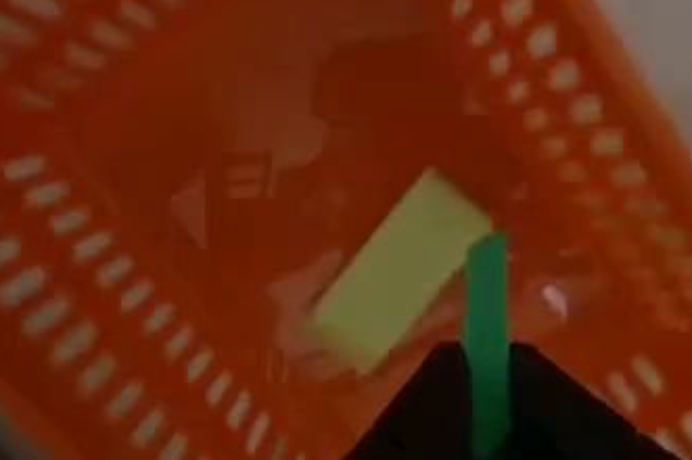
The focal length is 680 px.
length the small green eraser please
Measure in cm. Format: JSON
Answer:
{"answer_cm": 4.7}
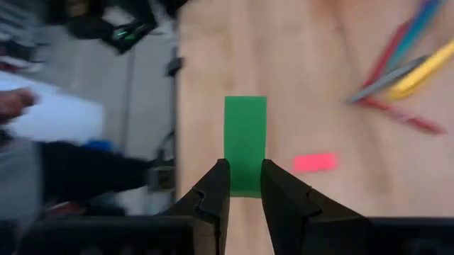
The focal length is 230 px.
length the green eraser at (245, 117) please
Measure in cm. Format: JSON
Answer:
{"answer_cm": 4.7}
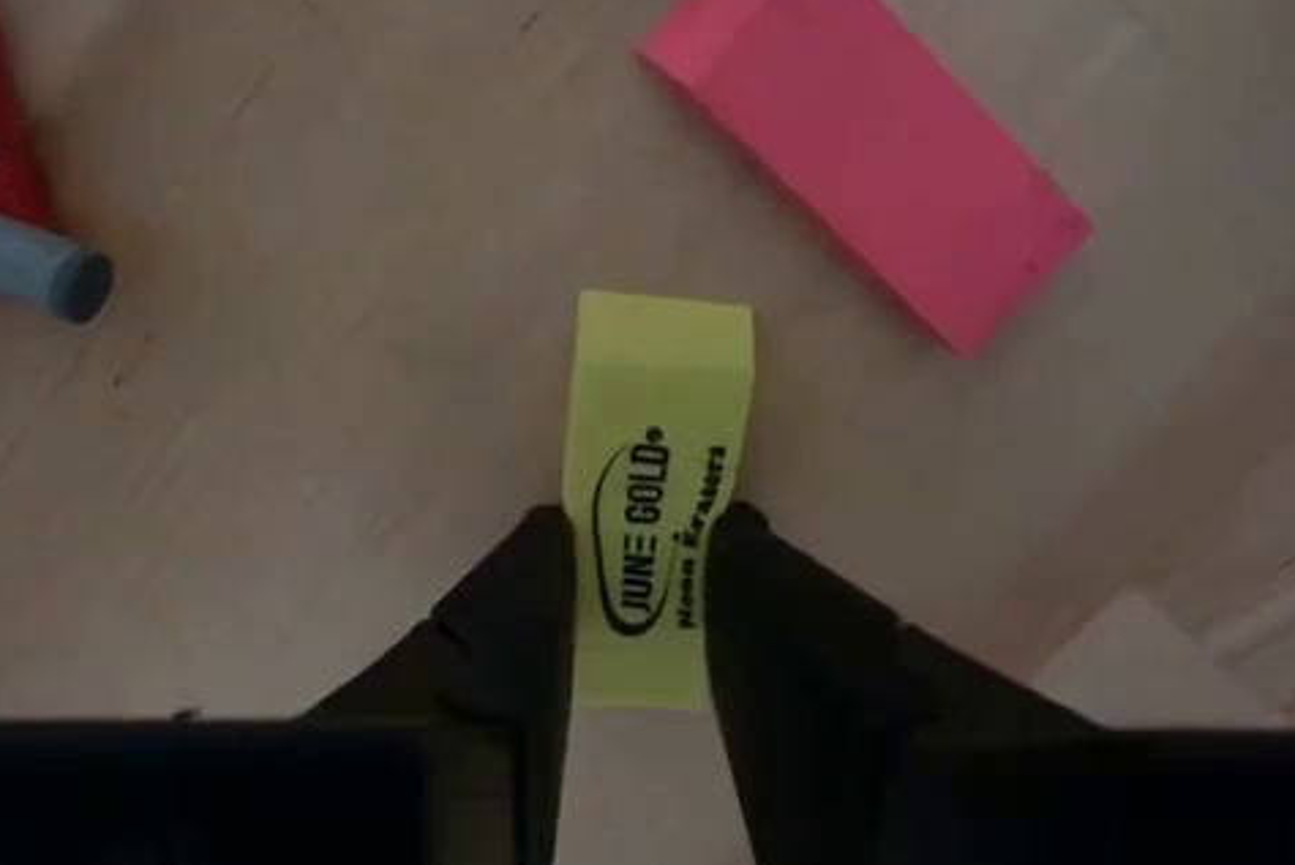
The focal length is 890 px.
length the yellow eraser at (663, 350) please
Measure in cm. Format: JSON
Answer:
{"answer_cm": 4.9}
